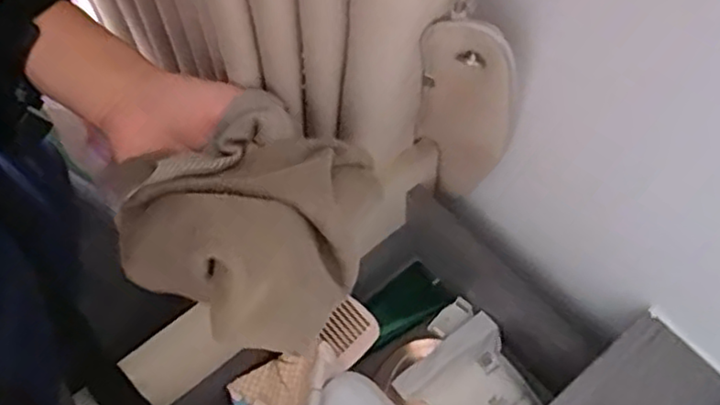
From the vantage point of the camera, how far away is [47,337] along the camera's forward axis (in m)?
0.47

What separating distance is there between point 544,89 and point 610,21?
0.08 meters

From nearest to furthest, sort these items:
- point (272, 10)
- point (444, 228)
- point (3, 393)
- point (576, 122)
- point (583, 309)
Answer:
1. point (272, 10)
2. point (3, 393)
3. point (576, 122)
4. point (583, 309)
5. point (444, 228)

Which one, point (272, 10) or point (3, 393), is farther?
point (3, 393)

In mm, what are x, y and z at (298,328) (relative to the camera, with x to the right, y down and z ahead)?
(-31, 63, 347)

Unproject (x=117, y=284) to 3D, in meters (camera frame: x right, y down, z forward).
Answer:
(-0.190, 0.064, 0.542)

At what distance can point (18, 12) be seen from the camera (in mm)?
387

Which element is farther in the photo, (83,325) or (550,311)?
(550,311)

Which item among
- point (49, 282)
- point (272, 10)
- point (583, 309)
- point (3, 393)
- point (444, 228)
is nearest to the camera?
point (272, 10)

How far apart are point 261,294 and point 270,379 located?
1.087ft

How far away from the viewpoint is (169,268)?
1.220 feet

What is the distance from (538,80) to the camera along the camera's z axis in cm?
53.6

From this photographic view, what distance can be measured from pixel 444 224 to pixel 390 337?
0.13 metres

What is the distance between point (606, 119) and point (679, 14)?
0.10 metres

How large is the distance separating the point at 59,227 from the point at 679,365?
460mm

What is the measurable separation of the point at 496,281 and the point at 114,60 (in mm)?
400

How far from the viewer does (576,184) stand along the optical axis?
1.844 ft

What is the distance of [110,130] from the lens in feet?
1.30

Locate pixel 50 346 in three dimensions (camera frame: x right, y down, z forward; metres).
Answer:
(-0.213, 0.099, 0.476)

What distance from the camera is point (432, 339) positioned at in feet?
2.24

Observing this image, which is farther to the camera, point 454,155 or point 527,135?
point 454,155

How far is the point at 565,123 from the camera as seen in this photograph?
54.2cm

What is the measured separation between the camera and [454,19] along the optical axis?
1.332 feet
